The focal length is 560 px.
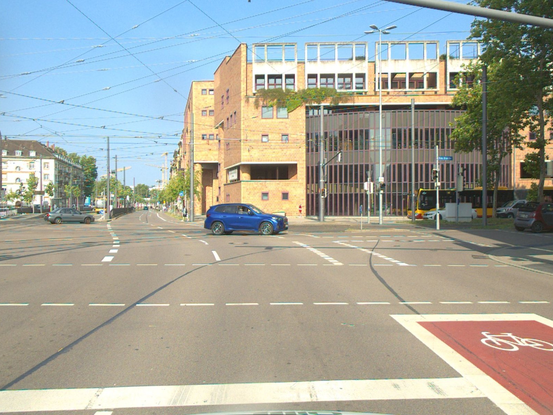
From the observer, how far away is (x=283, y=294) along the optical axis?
9.74 metres

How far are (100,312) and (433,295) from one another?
5633 millimetres

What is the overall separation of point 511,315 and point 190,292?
5223 mm

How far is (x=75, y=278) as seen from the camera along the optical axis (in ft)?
38.0

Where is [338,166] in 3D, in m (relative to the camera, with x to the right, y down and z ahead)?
(7.25, -4.56, 65.54)

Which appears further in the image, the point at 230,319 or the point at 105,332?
the point at 230,319

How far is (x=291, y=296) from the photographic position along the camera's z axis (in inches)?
372

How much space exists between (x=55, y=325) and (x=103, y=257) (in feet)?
32.3

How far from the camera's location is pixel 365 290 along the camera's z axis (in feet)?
33.5

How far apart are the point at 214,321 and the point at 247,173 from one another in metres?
61.7

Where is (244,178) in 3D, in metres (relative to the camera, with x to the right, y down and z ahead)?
(-3.96, -3.39, 68.62)

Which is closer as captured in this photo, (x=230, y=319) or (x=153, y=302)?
(x=230, y=319)

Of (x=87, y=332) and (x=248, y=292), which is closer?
(x=87, y=332)

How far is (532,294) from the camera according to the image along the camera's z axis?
10.1 meters

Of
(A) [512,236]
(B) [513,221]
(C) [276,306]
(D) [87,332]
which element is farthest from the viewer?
(B) [513,221]

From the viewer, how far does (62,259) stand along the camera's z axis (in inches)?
621

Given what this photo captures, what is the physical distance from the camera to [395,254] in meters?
18.5

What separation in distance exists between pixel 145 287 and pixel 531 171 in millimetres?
30011

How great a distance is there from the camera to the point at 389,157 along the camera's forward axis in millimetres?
63863

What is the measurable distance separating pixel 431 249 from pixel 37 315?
15596 mm

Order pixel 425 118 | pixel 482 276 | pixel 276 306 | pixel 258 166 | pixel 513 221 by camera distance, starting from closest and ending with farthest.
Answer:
pixel 276 306, pixel 482 276, pixel 513 221, pixel 425 118, pixel 258 166

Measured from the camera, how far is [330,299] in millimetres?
9332

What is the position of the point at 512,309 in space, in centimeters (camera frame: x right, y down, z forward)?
(359, 148, 859)
